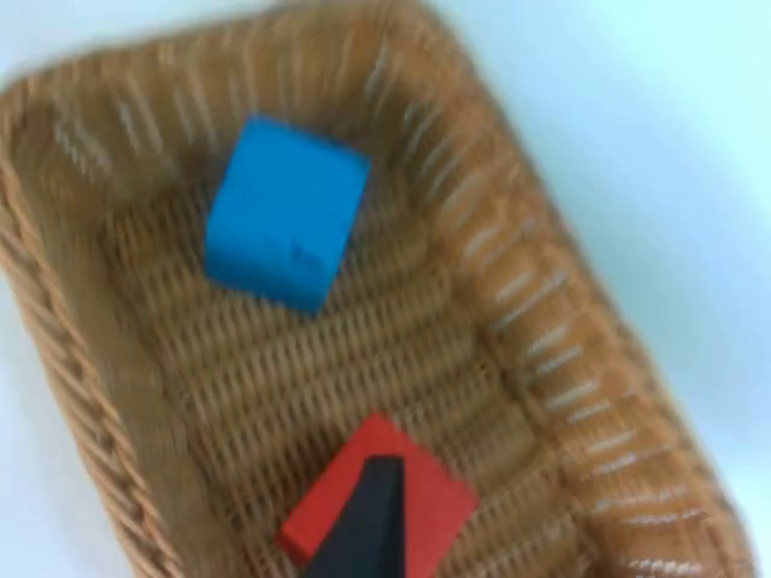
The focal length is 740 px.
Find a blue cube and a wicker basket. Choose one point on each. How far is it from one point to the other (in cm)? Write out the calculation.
Blue cube: pixel (287, 199), depth ≈ 27.2 cm
Wicker basket: pixel (466, 325), depth ≈ 33.2 cm
Offset in the image plane ≈ 8.7 cm
Depth offset = 33.2 − 27.2 = 6.0 cm
Straight-line distance = √(offset in the image plane² + depth offset²) = √(8.7² + 6.0²) = 10.6 cm
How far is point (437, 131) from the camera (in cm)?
32.3
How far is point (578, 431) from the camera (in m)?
0.309
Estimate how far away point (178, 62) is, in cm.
28.2
